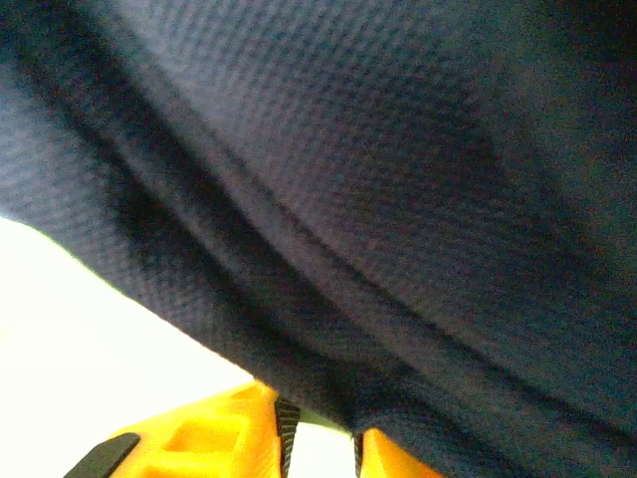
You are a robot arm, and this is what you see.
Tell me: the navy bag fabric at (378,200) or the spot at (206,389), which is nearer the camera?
The navy bag fabric at (378,200).
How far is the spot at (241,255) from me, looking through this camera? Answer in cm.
About 6.1 centimetres.
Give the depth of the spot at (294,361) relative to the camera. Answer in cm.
About 6.7 centimetres.
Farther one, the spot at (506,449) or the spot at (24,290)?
The spot at (24,290).
